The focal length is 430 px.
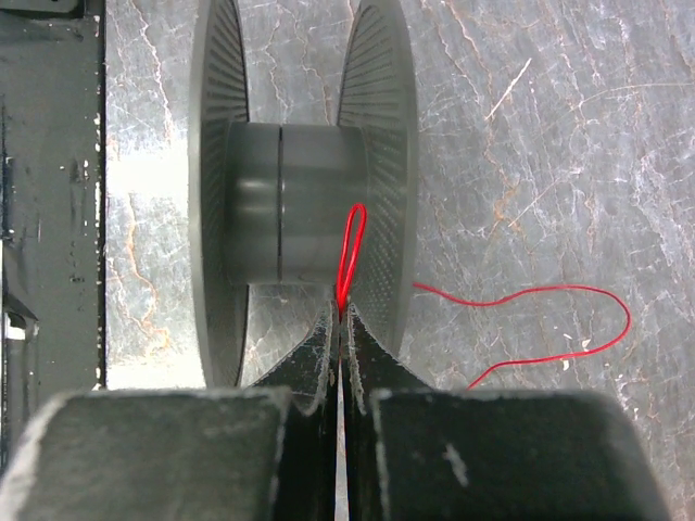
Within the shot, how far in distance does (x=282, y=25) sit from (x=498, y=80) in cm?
18.0

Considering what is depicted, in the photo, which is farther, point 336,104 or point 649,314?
point 649,314

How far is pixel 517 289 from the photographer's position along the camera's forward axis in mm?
342

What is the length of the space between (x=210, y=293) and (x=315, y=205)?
0.066 metres

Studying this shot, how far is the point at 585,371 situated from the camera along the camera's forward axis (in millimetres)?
347

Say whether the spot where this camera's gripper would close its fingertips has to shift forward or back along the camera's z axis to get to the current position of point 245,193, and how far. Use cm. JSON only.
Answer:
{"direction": "forward", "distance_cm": 2.5}

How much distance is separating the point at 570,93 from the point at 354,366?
0.366 meters

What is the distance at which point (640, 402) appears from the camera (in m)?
0.353

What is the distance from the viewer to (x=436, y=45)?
0.342 m

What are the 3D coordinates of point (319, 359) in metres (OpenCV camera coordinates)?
(-0.006, 0.022, 0.094)

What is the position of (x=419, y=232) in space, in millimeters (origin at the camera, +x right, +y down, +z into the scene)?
(58, -22, 332)

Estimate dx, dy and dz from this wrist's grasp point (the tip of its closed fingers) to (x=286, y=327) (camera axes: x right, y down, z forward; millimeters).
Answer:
(-42, 30, 164)

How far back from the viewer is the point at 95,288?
295mm

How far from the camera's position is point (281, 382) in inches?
3.23

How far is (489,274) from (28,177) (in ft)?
1.130

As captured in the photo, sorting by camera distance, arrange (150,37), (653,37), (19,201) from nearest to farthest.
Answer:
(19,201) → (150,37) → (653,37)

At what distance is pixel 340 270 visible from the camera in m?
0.164

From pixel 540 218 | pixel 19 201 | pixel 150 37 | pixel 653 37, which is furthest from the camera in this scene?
pixel 653 37

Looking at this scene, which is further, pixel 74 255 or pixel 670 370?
pixel 670 370

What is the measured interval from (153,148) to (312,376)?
278mm

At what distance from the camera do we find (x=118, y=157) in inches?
11.89

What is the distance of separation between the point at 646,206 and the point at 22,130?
1.613ft

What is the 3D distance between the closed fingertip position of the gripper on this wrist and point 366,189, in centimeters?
6.2

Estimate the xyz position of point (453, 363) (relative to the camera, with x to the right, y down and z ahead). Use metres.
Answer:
(0.084, 0.080, 0.331)

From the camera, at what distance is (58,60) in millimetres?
297

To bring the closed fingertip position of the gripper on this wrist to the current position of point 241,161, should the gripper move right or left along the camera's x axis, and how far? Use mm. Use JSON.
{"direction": "left", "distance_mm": 41}

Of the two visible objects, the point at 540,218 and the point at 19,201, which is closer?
the point at 19,201
